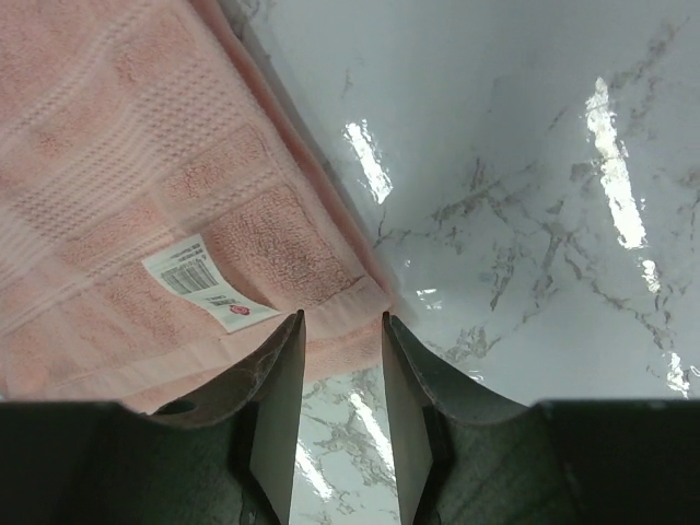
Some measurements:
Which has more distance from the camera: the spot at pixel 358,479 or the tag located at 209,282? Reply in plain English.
For the tag located at 209,282 versus the spot at pixel 358,479, the deeper object is the spot at pixel 358,479.

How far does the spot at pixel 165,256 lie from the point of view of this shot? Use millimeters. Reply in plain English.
From where the picture was taken, the spot at pixel 165,256 is about 168 mm away.

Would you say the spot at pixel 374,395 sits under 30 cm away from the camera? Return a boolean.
true

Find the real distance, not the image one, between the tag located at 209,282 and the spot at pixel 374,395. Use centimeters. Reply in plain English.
The direct distance between the tag located at 209,282 and the spot at pixel 374,395 works out to 8.8 cm.

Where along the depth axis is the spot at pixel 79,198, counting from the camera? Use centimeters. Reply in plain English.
In camera coordinates, the spot at pixel 79,198 has a depth of 18.0 cm.

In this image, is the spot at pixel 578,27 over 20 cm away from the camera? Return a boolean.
false

